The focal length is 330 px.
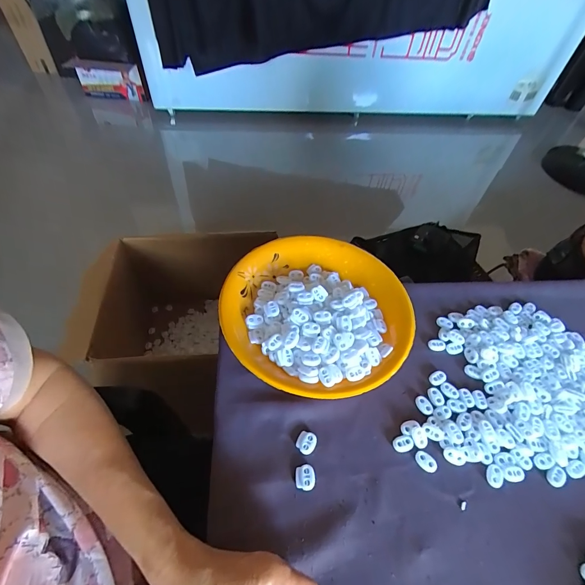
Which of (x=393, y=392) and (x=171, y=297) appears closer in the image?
(x=393, y=392)

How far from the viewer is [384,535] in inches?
12.06

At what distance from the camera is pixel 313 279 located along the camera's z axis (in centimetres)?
47.4

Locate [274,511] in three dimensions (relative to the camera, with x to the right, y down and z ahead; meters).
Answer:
(-0.017, 0.207, 0.309)

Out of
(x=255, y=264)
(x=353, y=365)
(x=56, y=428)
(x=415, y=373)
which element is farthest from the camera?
(x=255, y=264)

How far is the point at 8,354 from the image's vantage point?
260 mm

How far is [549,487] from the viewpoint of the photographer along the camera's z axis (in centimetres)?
34.3

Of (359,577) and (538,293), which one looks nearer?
(359,577)

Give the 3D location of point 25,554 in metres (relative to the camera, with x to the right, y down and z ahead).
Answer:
(-0.181, 0.178, 0.222)

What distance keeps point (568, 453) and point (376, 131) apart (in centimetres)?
238.3

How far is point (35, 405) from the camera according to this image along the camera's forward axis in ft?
0.93

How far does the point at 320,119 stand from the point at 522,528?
2.37 m

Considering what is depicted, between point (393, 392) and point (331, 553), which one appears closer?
point (331, 553)

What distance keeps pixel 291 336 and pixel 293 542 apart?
19.6 centimetres

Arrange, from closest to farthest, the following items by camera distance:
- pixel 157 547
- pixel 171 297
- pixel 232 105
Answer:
pixel 157 547, pixel 171 297, pixel 232 105

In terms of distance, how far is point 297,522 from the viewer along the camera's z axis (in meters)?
0.30

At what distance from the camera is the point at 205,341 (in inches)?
37.53

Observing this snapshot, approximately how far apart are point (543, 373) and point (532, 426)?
79 millimetres

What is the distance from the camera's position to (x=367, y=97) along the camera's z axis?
2080 mm

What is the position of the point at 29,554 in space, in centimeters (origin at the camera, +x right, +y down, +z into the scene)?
(-18.0, 17.9, 22.3)

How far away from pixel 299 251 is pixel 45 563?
1.361 feet

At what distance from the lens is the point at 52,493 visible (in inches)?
10.85

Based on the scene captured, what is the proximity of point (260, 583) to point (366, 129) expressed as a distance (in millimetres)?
2549
